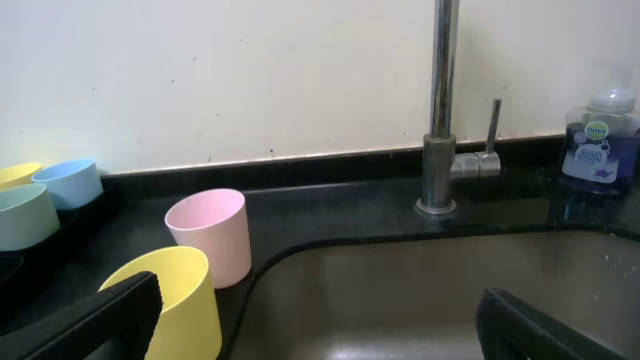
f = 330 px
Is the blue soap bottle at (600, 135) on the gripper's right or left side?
right
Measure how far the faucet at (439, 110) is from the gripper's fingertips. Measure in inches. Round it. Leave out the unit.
13
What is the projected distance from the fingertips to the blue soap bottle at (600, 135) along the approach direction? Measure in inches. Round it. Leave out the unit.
12
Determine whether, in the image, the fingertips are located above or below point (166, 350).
above
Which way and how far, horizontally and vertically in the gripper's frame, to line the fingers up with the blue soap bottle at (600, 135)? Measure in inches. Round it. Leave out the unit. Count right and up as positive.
[13, -2]
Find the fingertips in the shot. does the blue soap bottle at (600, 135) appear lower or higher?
higher
